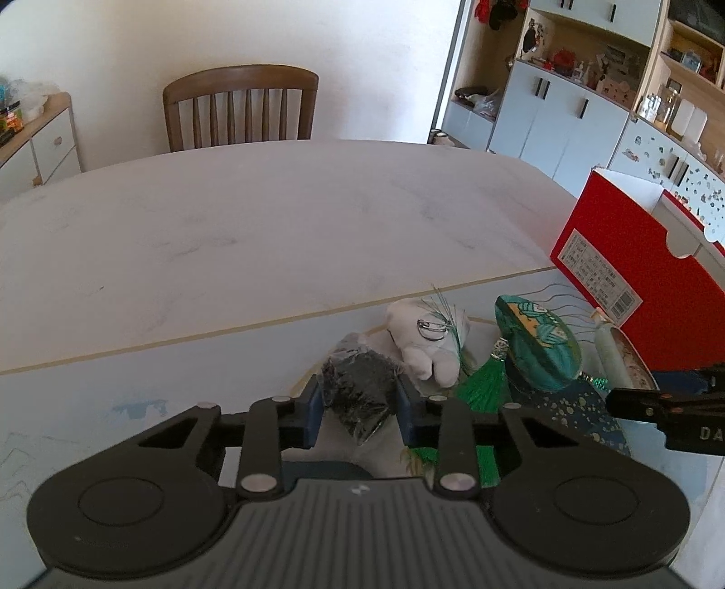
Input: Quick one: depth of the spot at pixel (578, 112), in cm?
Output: 153.7 centimetres
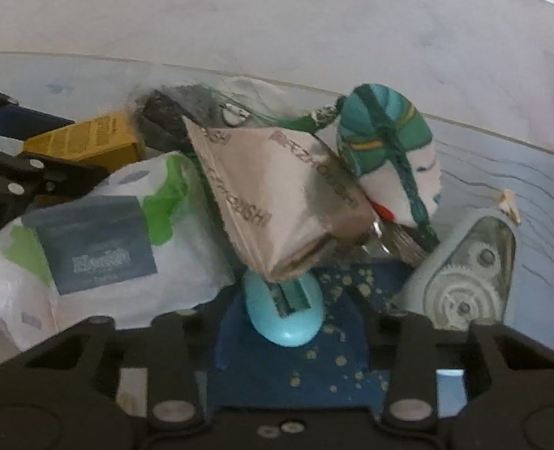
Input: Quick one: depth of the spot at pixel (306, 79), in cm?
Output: 25.7 centimetres
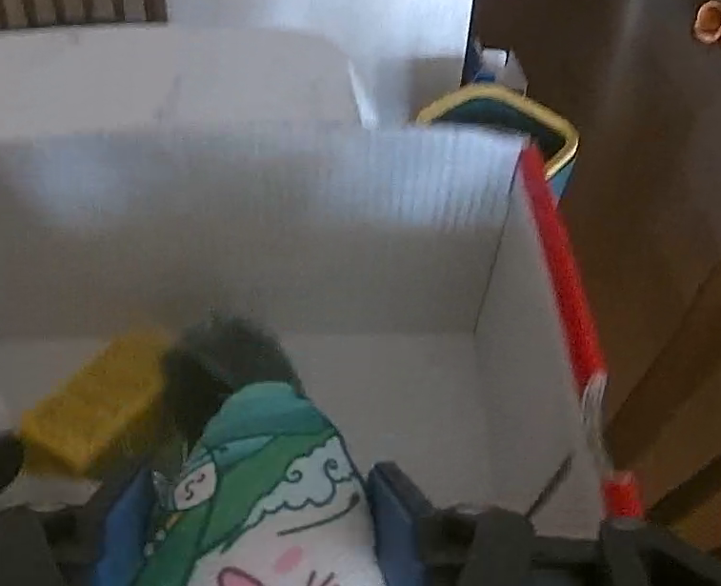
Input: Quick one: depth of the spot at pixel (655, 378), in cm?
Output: 44.3 centimetres
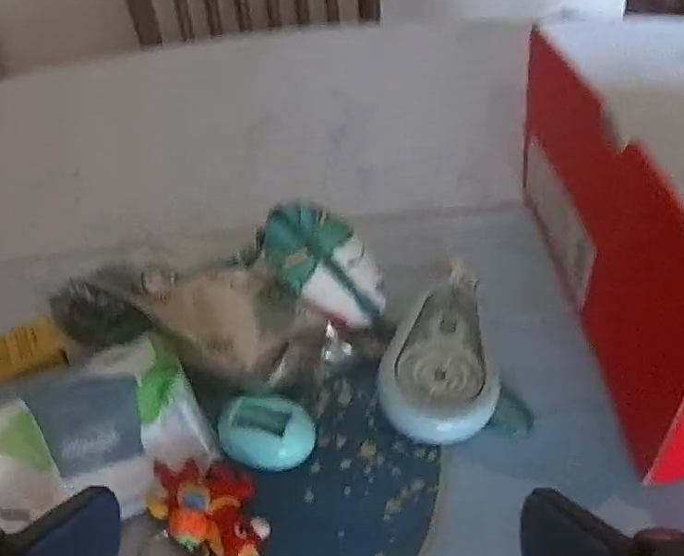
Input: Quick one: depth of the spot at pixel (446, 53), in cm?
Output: 55.0 centimetres
